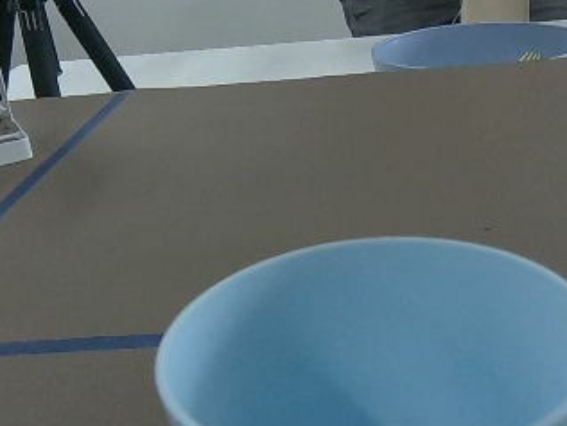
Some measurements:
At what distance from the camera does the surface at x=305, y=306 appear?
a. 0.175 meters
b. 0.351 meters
a
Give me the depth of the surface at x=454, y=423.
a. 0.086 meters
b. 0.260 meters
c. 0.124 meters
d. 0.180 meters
d
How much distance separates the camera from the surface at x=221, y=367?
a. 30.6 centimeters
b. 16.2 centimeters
b
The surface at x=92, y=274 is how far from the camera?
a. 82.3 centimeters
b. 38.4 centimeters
b
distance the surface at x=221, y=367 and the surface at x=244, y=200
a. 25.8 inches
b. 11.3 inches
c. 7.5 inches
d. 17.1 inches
b
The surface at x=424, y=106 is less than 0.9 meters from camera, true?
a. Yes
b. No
a
